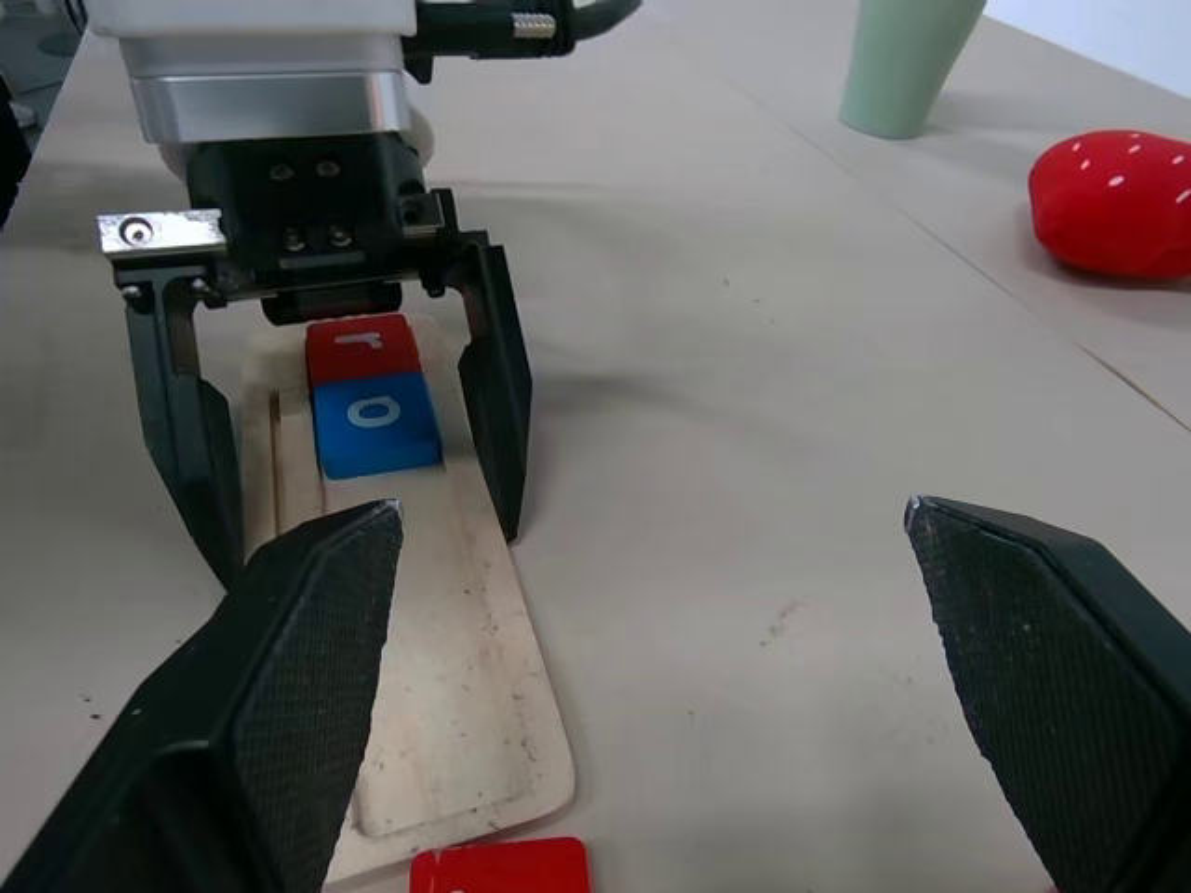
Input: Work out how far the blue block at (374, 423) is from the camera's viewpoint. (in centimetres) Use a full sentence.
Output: The depth of the blue block at (374, 423) is 19.7 centimetres.
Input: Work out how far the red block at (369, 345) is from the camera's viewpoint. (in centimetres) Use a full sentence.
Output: The depth of the red block at (369, 345) is 22.1 centimetres.
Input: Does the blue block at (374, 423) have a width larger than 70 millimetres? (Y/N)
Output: N.
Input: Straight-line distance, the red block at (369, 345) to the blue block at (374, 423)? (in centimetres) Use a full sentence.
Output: Going straight from the red block at (369, 345) to the blue block at (374, 423) covers 3.5 centimetres.
